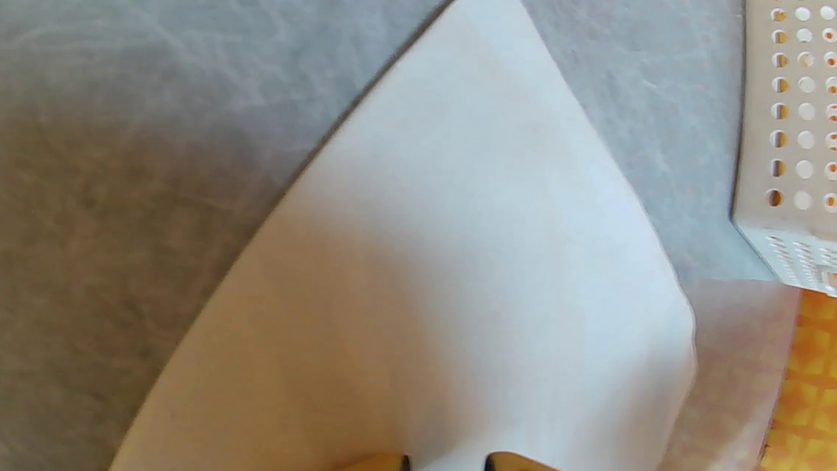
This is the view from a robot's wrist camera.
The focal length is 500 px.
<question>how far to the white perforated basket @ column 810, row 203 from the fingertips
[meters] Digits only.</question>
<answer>0.192</answer>
